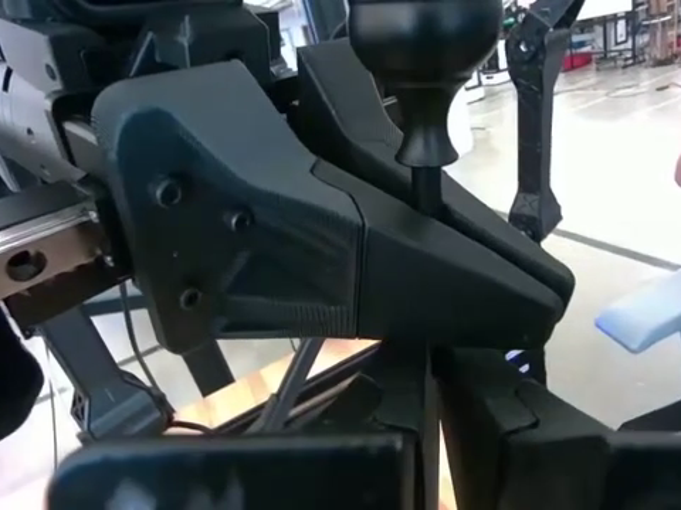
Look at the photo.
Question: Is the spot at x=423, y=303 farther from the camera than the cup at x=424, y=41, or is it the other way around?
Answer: The spot at x=423, y=303

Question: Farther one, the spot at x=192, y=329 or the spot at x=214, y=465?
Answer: The spot at x=192, y=329

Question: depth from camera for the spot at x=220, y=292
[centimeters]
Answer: Approximately 11.9cm

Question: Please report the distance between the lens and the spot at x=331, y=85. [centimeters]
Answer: Approximately 12.5cm

